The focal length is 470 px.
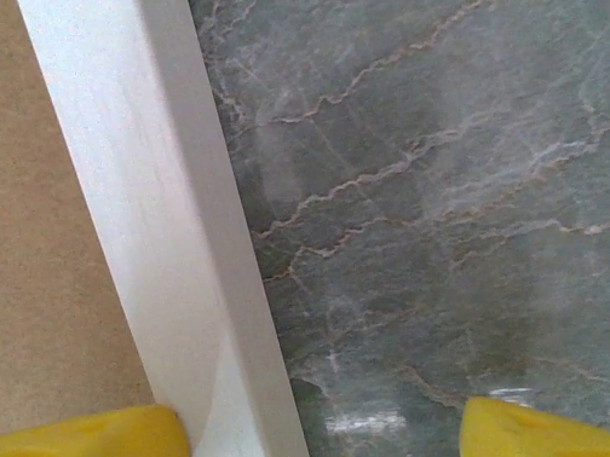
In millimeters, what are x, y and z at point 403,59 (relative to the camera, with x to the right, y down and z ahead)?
(18, -32, 90)

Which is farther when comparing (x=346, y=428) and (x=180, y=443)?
(x=346, y=428)

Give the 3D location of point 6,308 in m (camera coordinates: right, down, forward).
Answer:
(-0.070, 0.019, 0.109)

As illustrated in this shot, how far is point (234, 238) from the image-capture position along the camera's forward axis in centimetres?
8.7

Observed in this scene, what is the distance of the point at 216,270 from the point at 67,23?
0.045m

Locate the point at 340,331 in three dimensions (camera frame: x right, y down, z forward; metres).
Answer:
(0.008, 0.023, 0.105)

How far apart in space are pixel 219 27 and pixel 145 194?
38 mm

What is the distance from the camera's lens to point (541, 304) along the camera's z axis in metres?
0.098

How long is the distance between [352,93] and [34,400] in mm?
106

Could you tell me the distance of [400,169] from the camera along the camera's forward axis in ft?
0.310

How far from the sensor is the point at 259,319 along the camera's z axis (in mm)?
92

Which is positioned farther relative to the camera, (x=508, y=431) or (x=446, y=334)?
(x=446, y=334)

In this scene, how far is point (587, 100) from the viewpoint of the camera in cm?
8.8

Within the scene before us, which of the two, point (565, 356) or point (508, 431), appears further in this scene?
point (565, 356)

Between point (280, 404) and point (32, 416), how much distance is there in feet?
0.230

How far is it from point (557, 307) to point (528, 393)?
21 mm

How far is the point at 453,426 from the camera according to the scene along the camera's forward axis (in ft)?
0.352

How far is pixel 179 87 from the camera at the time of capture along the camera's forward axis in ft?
0.258

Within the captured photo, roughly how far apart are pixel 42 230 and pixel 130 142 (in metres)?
0.043

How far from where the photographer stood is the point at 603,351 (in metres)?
0.099

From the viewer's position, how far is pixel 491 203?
0.309ft
